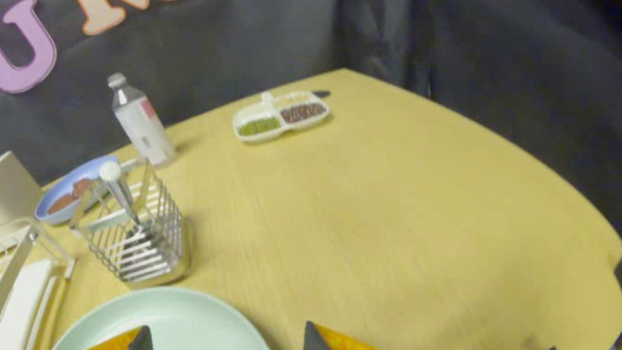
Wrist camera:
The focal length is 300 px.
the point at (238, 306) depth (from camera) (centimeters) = 21.6
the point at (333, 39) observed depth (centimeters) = 72.3
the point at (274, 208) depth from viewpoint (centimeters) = 31.8
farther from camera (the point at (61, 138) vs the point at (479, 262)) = point at (61, 138)
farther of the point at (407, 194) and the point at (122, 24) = point at (122, 24)
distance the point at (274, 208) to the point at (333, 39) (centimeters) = 61.5
